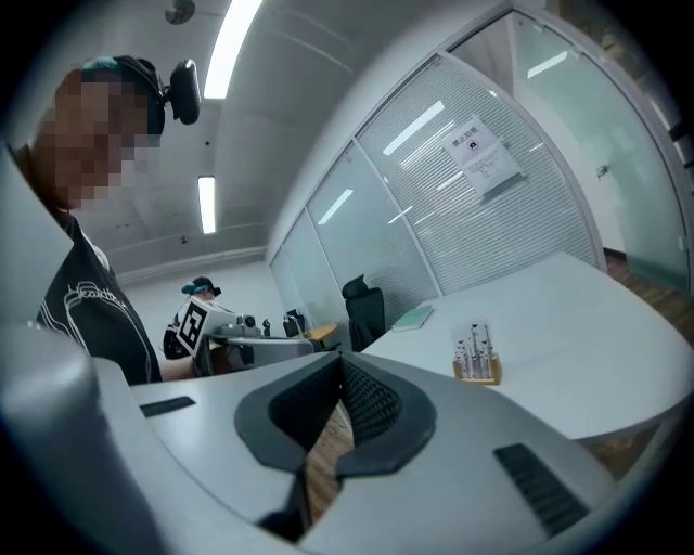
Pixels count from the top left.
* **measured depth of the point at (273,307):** 138.6 inches
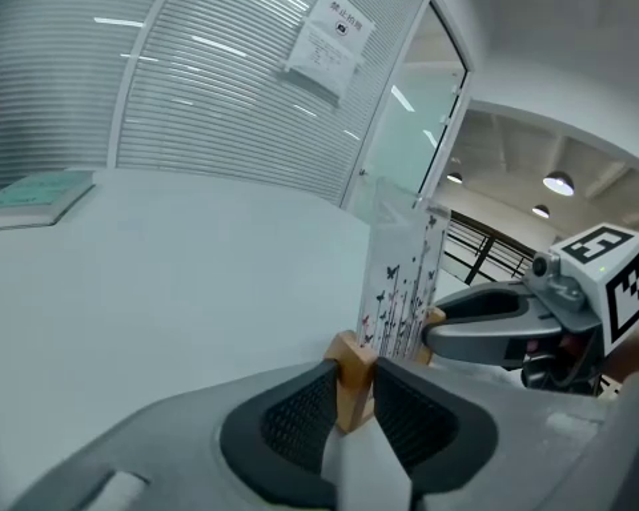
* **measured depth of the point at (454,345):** 4.5 inches
